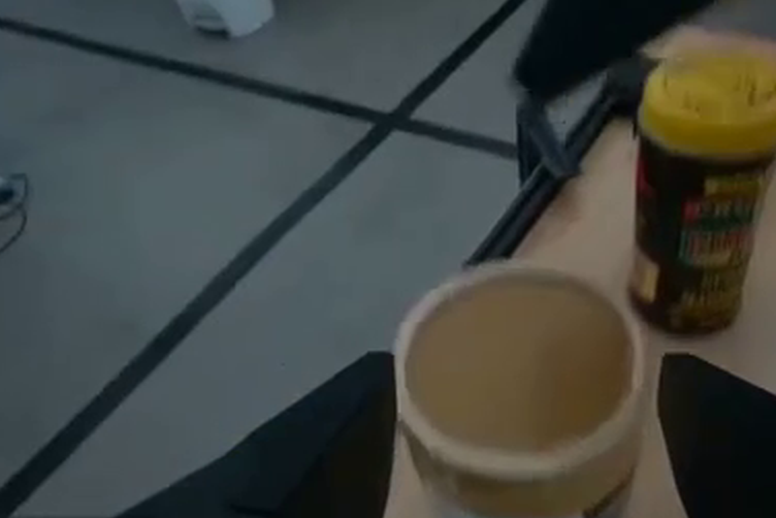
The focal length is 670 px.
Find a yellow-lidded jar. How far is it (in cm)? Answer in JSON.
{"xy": [717, 118], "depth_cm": 21.2}
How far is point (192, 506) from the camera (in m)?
0.060
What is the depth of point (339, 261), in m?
1.673
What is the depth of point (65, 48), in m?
2.680
